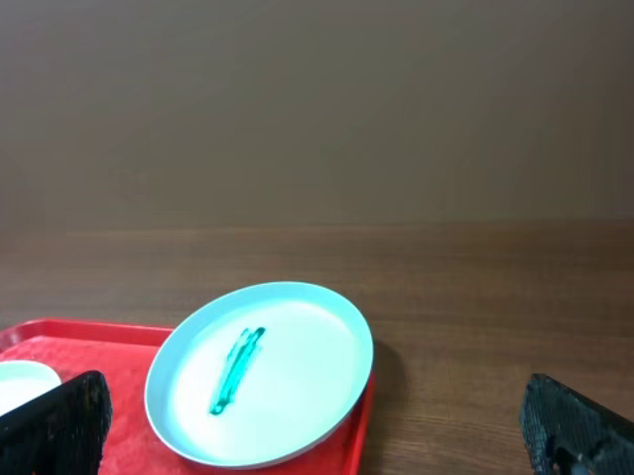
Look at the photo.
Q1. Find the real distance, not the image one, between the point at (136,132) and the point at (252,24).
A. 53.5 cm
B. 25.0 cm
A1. B. 25.0 cm

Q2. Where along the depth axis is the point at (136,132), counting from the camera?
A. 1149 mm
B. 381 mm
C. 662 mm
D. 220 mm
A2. C. 662 mm

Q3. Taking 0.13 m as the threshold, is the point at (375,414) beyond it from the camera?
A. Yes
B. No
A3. A. Yes

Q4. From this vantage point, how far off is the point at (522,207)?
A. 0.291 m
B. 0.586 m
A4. B. 0.586 m

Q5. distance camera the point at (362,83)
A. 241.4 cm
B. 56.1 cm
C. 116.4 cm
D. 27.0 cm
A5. B. 56.1 cm

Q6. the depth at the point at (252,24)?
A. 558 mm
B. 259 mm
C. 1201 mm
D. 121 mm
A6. A. 558 mm

